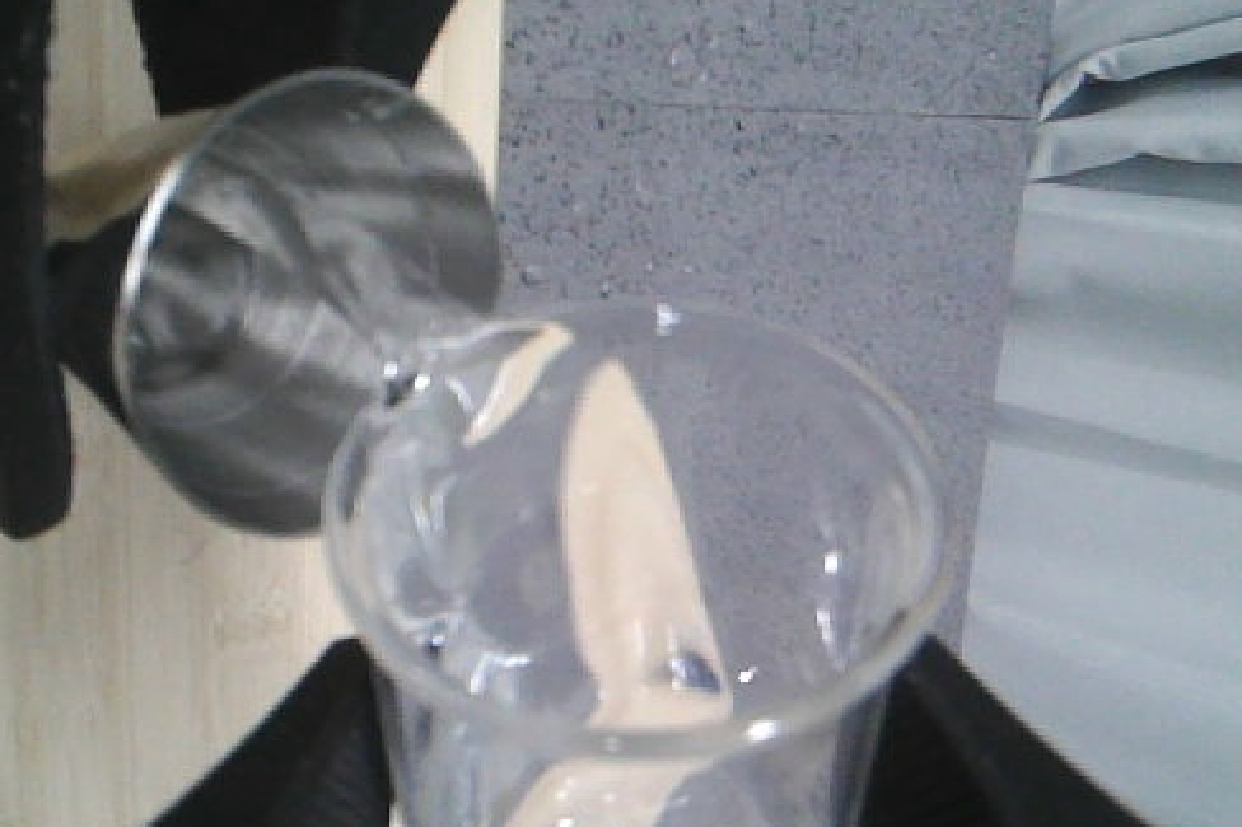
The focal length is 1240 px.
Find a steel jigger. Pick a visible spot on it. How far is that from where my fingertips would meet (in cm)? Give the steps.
Where the fingertips would meet: at (649, 727), depth ≈ 11.7 cm
Steel jigger: at (311, 237), depth ≈ 12.9 cm
Forward = object depth - fingertip depth = 12.9 - 11.7 = 1.2 cm
Right of the fingertips ≈ -3.5 cm
Down from the fingertips ≈ -4.7 cm
Straight-line distance = √(forward² + right² + down²) = √(1.2² + (-3.5)² + (-4.7)²) = 6.0 cm
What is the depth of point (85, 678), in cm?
25.3
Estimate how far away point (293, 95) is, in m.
0.114
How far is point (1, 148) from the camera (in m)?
0.105
